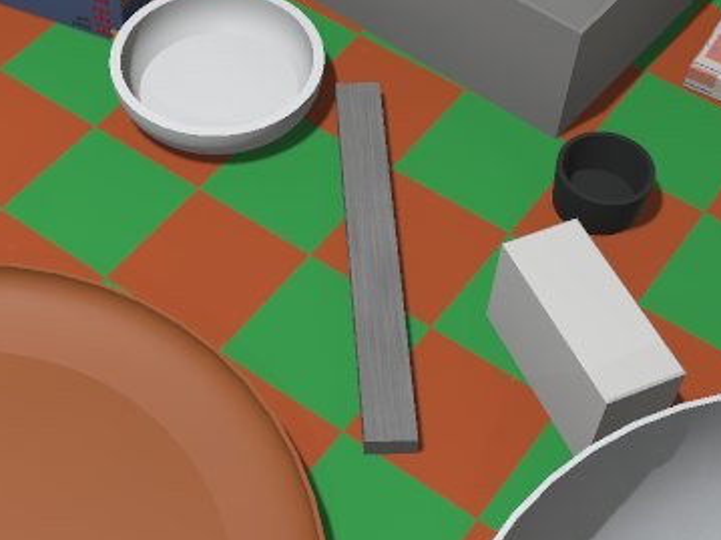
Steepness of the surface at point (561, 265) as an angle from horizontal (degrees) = 0
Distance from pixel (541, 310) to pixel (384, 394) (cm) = 5.5
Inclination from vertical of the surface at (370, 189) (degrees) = 90
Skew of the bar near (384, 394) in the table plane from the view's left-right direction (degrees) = 86
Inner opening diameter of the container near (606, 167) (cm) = 3.0
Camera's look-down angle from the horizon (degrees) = 53
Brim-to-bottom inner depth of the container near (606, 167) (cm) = 1.6
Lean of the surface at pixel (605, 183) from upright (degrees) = 89
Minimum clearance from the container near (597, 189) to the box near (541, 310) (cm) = 2.7
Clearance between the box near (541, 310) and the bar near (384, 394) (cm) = 2.8
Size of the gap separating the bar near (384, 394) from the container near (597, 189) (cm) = 5.6
